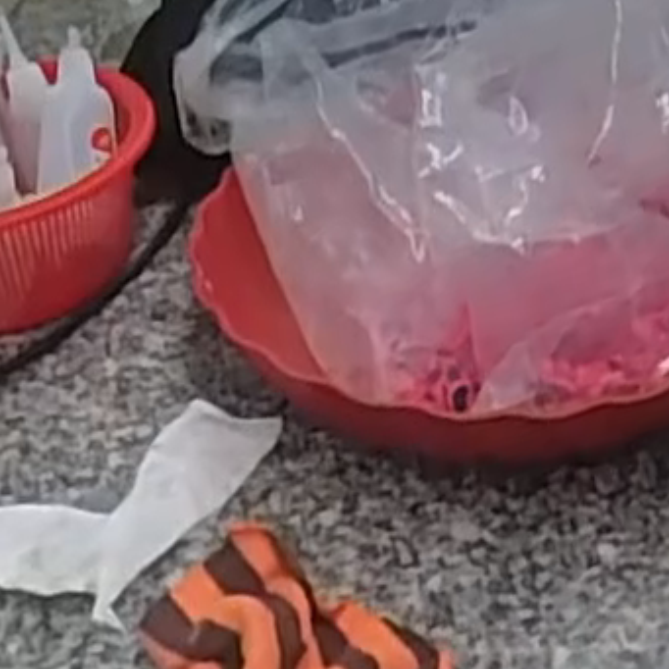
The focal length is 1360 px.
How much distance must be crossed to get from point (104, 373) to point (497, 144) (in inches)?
7.72

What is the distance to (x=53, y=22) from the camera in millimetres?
874

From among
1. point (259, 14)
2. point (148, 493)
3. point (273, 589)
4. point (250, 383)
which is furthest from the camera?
point (259, 14)

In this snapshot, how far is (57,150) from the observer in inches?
24.82

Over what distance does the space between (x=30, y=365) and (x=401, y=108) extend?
195mm

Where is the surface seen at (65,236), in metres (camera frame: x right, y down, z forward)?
(-0.115, -0.042, 0.589)

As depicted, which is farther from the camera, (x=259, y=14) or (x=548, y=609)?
(x=259, y=14)

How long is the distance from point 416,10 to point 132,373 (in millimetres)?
200

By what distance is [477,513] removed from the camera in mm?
489

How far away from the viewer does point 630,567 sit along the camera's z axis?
18.14 inches

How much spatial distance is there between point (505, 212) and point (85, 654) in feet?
0.66

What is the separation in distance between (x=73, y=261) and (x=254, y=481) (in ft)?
0.49

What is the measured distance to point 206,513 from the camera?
0.50 meters

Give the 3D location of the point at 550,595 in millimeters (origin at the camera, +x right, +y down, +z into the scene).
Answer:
(72, 87, 456)

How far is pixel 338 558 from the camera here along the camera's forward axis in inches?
18.86

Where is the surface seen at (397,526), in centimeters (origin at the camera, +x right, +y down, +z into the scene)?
(2.3, 6.8, 48.9)

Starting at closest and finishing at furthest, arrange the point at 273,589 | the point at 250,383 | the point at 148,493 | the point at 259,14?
1. the point at 273,589
2. the point at 148,493
3. the point at 250,383
4. the point at 259,14

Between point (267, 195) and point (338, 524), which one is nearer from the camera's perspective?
point (338, 524)

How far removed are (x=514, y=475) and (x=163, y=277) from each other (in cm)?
21.1

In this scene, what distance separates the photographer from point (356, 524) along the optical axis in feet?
1.61

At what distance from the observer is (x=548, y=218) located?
18.23 inches

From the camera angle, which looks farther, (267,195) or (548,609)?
(267,195)

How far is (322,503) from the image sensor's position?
0.50 m
